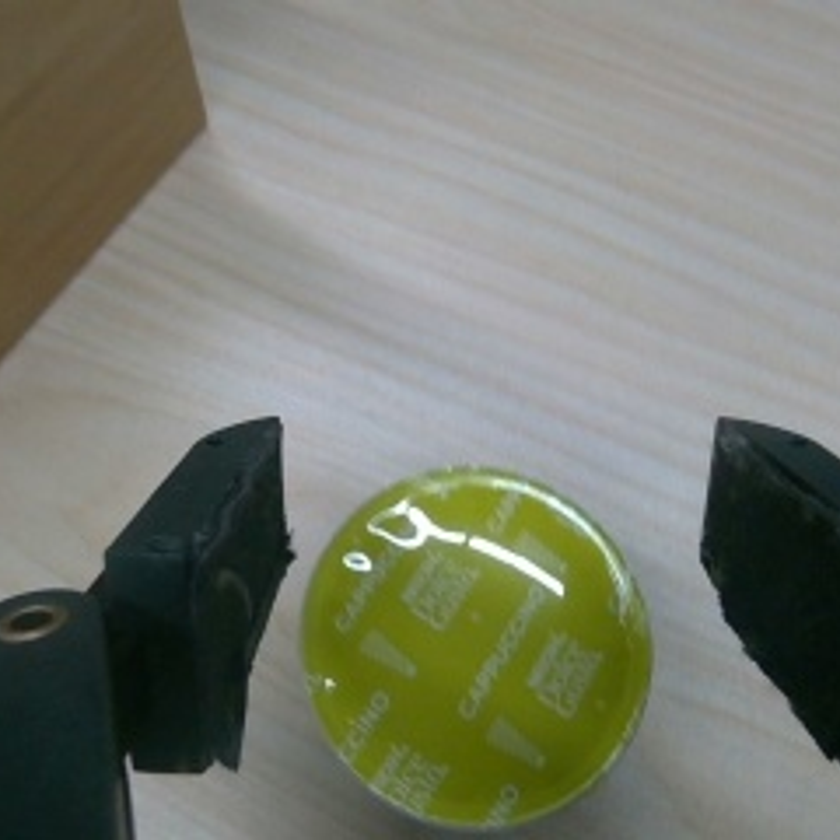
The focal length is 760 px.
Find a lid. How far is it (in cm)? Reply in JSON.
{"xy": [474, 617], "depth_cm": 11.3}
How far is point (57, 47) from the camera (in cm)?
14.6
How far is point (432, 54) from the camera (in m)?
0.220
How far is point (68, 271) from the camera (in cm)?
17.6
